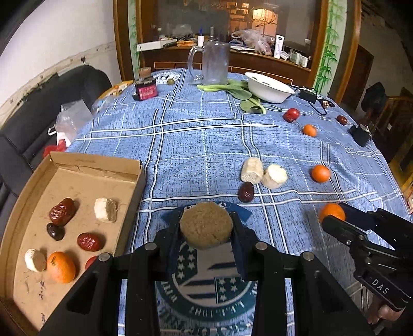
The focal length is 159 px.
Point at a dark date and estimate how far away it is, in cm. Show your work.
Position in the image: (246, 191)
Edges: (246, 181), (246, 202)
Span in the image = 202 - 181 = 21 px
Real span ~ 2.6 cm
Depth = focal length * real span / span in the image = 159 * 2.6 / 21 = 19.7 cm
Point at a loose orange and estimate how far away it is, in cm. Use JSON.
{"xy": [320, 173], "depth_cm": 20.5}
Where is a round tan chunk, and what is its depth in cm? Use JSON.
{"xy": [205, 225], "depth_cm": 9.4}
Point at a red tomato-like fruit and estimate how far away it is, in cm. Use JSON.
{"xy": [291, 114], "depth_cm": 33.3}
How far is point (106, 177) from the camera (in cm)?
20.0
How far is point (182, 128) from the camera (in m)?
0.27
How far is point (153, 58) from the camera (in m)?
0.90
